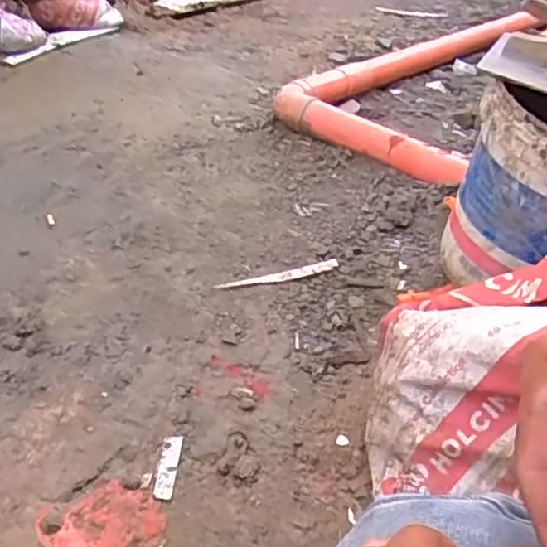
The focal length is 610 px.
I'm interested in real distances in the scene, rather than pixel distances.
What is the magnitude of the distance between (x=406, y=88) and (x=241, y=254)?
0.964 metres

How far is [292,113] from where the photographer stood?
4.674 feet

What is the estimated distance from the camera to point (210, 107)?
1662mm

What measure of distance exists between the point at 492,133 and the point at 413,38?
1.813 metres

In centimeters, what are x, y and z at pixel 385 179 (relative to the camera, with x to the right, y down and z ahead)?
(23.7, -19.9, 127.8)

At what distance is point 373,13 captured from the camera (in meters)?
2.644

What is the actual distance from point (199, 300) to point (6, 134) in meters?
0.729

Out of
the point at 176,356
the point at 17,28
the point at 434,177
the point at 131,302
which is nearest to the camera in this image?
the point at 176,356

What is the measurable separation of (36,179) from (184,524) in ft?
2.777

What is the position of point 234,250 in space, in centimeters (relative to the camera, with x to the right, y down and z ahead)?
(-7.2, -4.2, 110.5)

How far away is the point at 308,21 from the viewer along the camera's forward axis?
2.552 metres

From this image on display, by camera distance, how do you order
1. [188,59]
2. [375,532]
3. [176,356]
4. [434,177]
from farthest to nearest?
[188,59] > [434,177] > [176,356] > [375,532]

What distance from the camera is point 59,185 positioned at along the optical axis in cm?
124.6

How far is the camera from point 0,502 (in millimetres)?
687

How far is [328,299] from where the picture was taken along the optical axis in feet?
3.296

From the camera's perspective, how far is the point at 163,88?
5.711ft

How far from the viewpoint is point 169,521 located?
0.678 meters

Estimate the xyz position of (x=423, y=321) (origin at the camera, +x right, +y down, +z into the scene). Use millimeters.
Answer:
(166, 54, 668)

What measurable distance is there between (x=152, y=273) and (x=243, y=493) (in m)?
0.448

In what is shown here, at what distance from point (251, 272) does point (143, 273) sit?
0.184m

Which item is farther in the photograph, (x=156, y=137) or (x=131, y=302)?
(x=156, y=137)

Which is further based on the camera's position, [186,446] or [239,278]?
[239,278]
